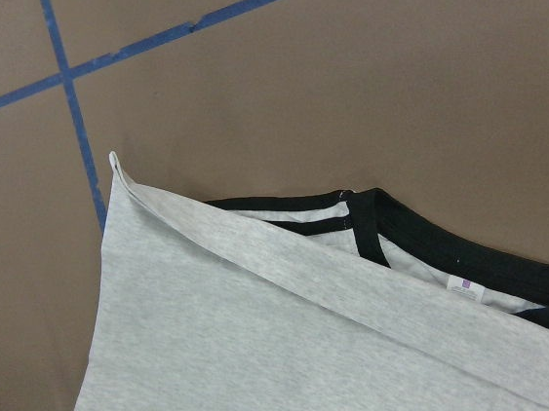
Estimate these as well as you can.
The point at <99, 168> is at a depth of 15.6 in.
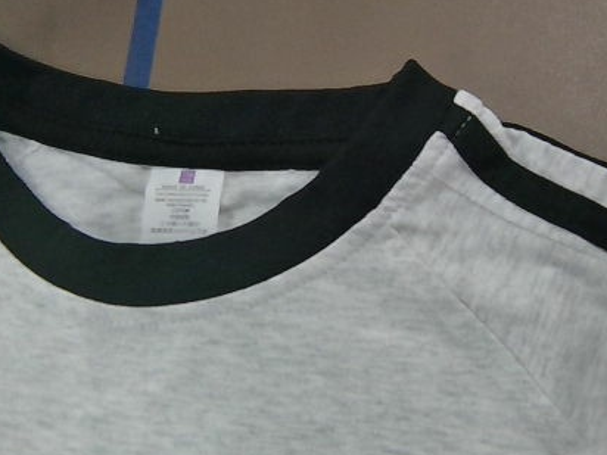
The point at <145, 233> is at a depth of 9.1 in.
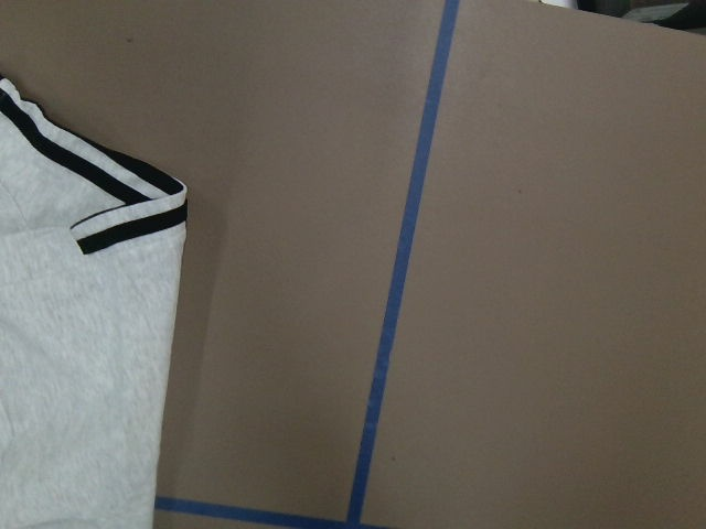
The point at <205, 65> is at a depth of 14.0 in.
